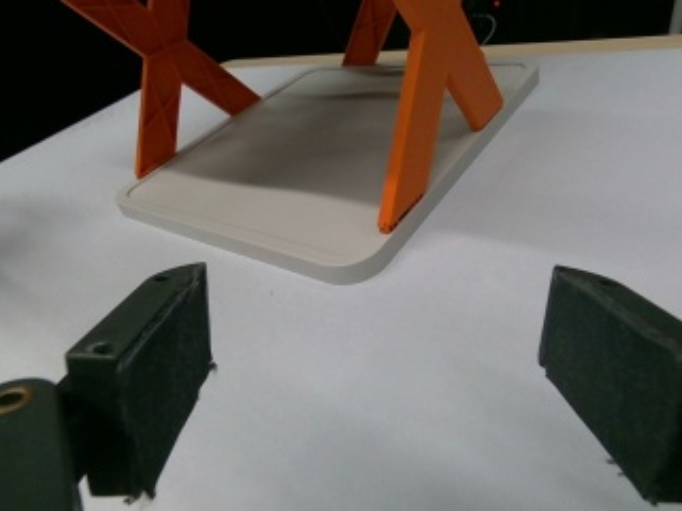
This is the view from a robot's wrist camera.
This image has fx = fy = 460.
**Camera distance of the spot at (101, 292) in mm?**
273 mm

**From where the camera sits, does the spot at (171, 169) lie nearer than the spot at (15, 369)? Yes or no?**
no

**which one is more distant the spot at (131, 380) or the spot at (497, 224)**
the spot at (497, 224)

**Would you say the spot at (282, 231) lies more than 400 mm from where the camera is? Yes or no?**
no

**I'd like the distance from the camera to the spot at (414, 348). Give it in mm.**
187 mm

